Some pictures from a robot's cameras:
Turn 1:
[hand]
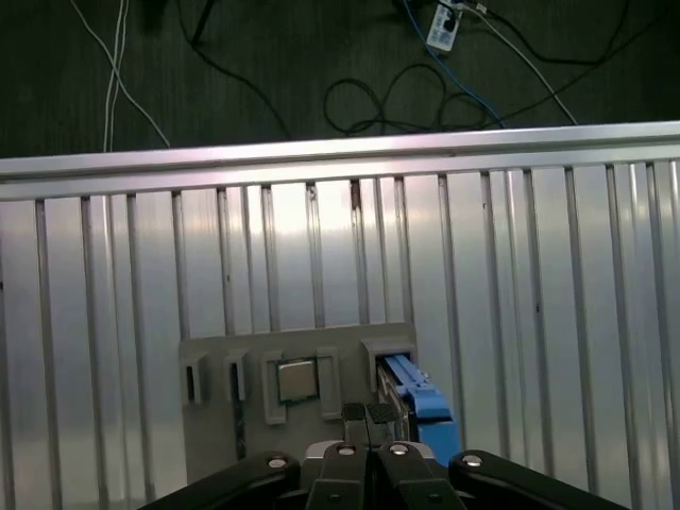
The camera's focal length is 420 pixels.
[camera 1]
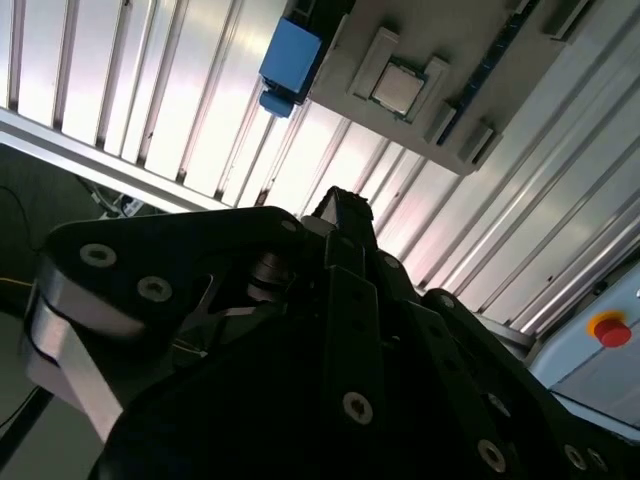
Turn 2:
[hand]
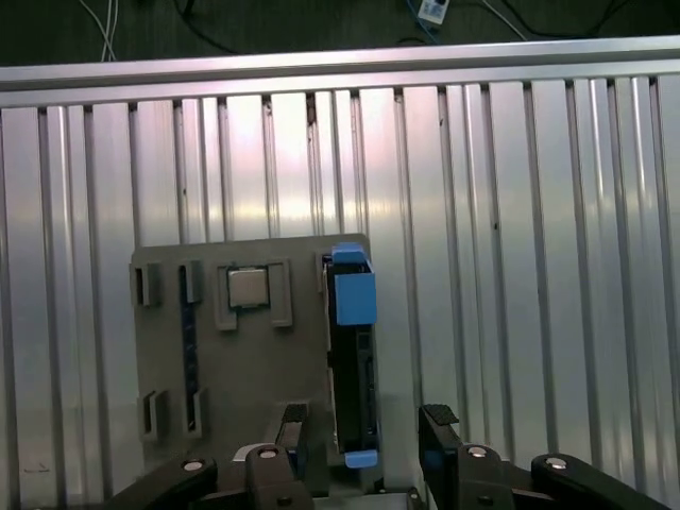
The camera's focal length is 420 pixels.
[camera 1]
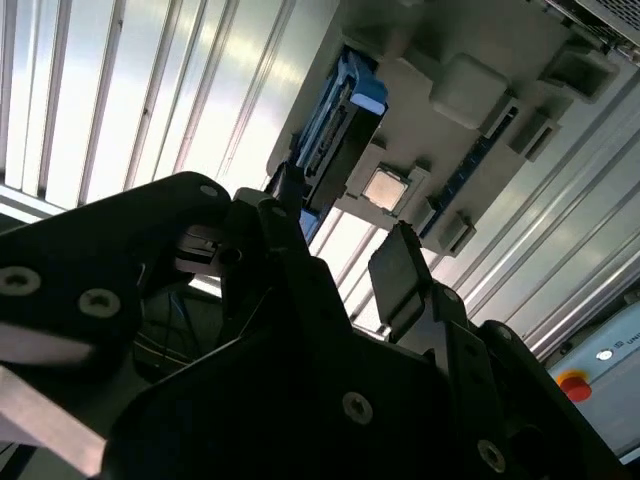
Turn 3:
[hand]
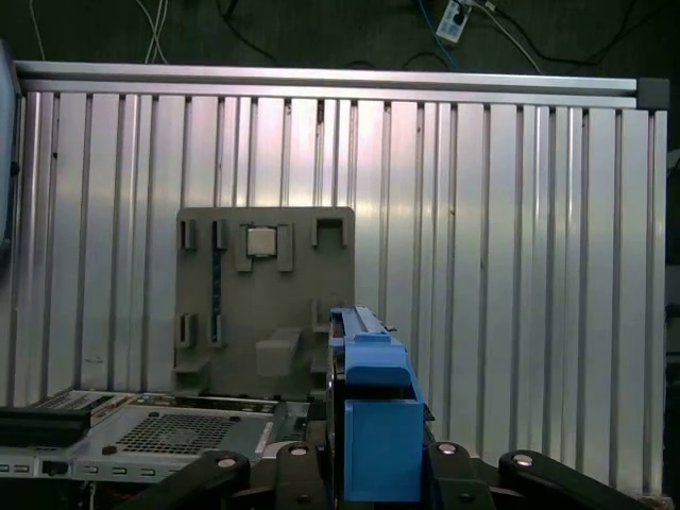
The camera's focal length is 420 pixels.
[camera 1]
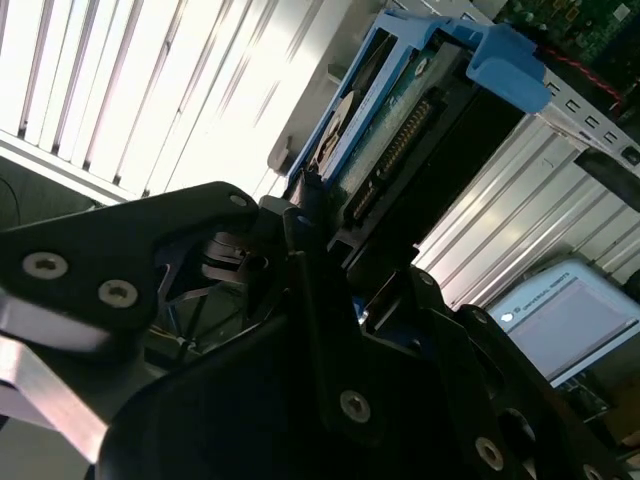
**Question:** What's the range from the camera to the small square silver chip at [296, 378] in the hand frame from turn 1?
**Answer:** 35.7 cm

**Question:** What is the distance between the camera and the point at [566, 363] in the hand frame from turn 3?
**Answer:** 49.9 cm

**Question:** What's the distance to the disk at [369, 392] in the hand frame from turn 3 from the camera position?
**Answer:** 11.8 cm

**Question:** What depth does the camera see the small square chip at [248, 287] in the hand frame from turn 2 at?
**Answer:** 35.7 cm

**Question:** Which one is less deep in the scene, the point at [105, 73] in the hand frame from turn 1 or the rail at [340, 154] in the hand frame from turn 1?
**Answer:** the rail at [340, 154] in the hand frame from turn 1

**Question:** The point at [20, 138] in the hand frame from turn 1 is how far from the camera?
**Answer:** 120.4 cm

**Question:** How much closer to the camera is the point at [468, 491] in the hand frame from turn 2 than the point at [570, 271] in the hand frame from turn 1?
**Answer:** 29.5 cm

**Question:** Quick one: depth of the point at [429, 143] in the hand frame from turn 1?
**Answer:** 38.3 cm

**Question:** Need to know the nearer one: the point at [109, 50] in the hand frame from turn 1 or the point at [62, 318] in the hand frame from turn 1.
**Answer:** the point at [62, 318] in the hand frame from turn 1

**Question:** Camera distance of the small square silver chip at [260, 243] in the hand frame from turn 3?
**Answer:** 48.4 cm

